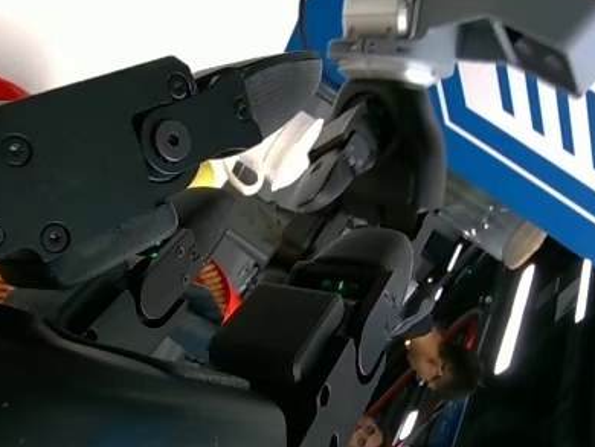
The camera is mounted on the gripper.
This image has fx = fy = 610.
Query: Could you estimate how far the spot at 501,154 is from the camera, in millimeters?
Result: 1199mm.
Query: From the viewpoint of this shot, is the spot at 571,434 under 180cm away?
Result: No.
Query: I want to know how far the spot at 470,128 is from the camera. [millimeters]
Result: 1213mm.
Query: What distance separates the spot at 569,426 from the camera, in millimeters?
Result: 3257mm.
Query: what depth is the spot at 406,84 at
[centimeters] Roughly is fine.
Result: 36cm.
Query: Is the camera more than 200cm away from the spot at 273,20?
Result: No.
